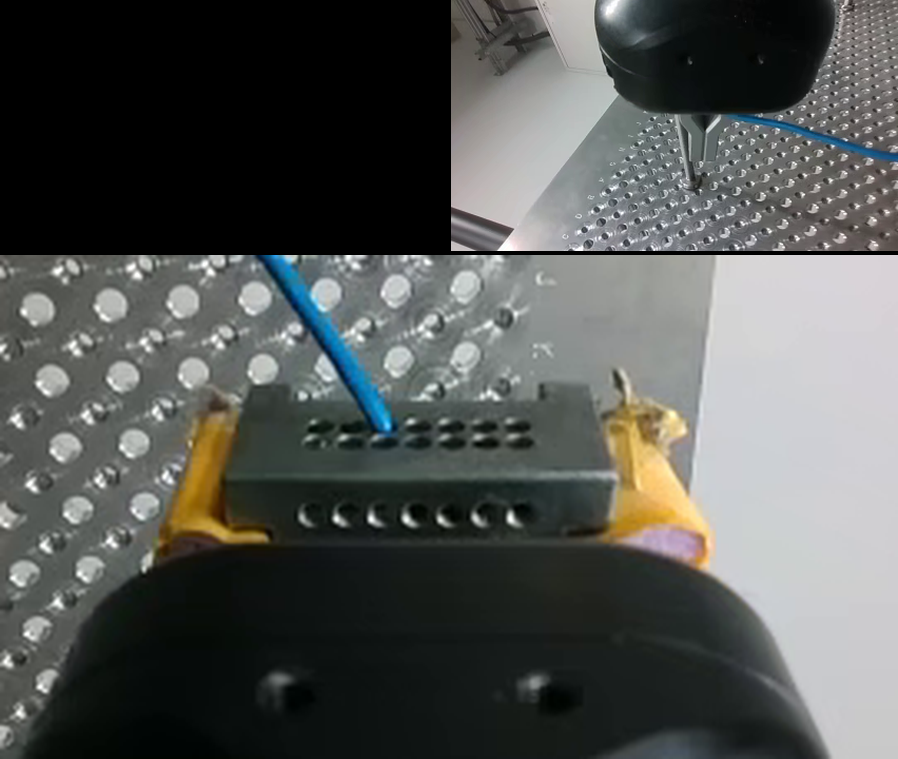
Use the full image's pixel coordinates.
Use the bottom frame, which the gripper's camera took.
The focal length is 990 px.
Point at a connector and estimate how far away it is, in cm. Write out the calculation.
Location: (412, 462)
Edges: (226, 463), (614, 463)
Apparent size = 614 - 226 = 388 px
Real size ~ 4.8 cm
Distance from the camera = focal length * real size / apparent size = 990 * 4.8 / 388 = 12.2 cm
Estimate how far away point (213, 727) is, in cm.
7.6
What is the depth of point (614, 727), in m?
0.075
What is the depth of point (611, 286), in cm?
29.2
